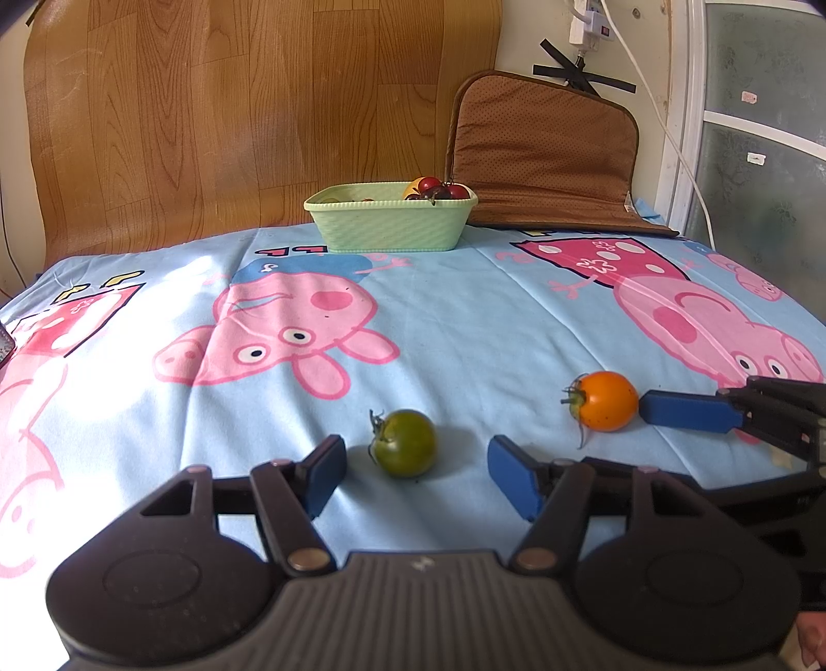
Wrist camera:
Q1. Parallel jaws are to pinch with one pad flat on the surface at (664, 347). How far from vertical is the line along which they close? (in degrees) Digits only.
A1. 0

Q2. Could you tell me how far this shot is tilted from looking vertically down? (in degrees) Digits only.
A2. 57

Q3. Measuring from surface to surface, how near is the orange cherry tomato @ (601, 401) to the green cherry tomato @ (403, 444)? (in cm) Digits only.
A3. 6.6

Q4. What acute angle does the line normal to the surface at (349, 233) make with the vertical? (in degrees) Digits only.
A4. 75

